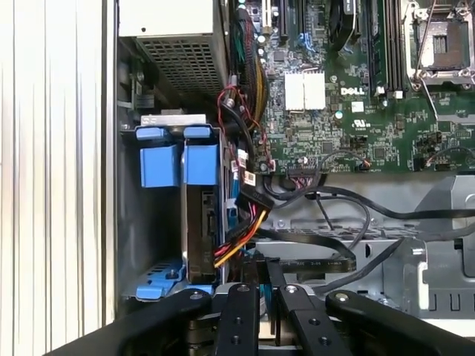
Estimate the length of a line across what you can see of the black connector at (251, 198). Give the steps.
Real size ≈ 2.3 cm
Opposite edges: (239, 194), (272, 207)
Size in pixels = √((272 − 239)² + (207 − 194)²) = 35 px
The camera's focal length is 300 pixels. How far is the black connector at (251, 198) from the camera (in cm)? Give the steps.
Depth = focal length × real size ÷ size in pixels = 300 × 2.3 ÷ 35 = 19.7 cm
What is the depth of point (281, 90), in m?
0.334
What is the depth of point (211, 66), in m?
0.240
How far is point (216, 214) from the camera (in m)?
0.200
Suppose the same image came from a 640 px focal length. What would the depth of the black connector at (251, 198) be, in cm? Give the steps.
Depth = focal length × real size ÷ size in pixels = 640 × 2.3 ÷ 35 = 42.1 cm
